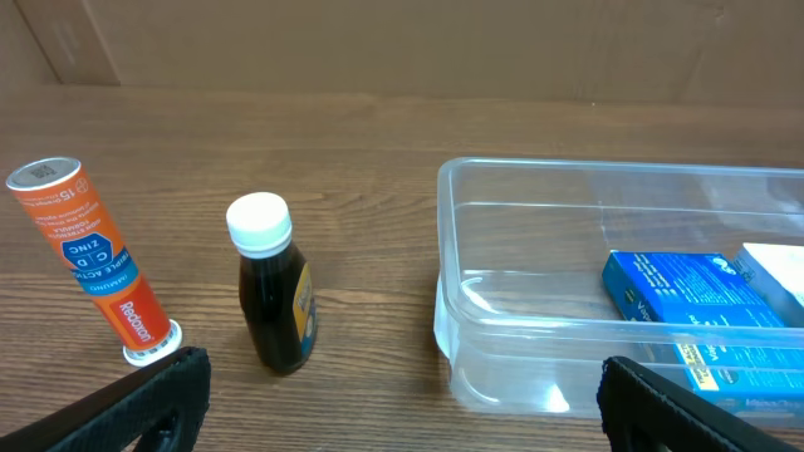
Operator: Which side would I find the container at 525,226 on relative to my fingers, left or right?
1. left
2. right
Robot: 2
Operator: Quick check: fingertips to the container at 525,226, along the approach axis, how far?
1. 0.146 m
2. 0.444 m
3. 0.212 m
4. 0.307 m
Robot: 3
